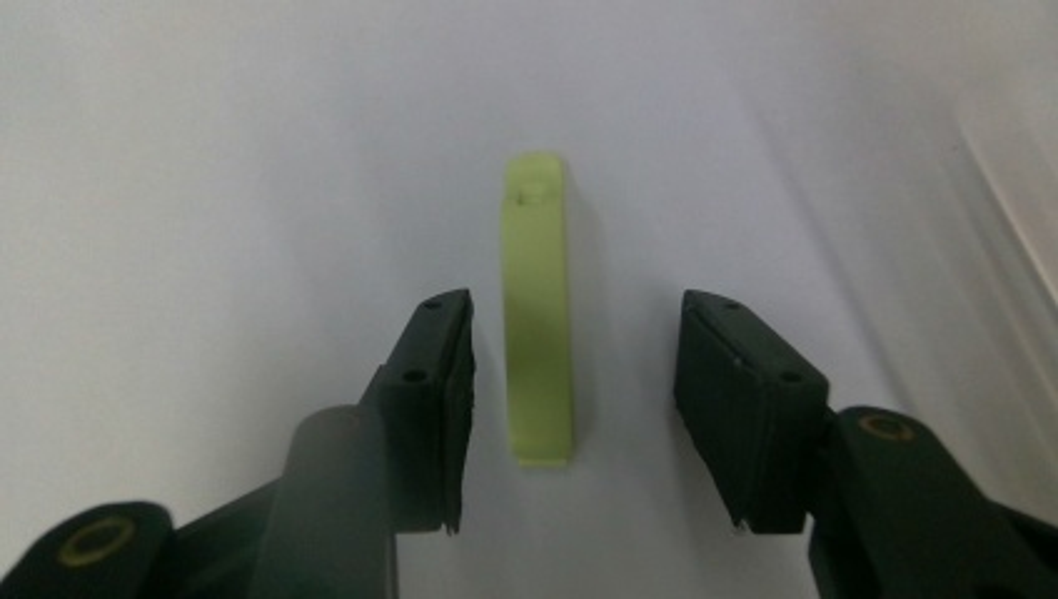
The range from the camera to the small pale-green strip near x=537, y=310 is 4.4 in.
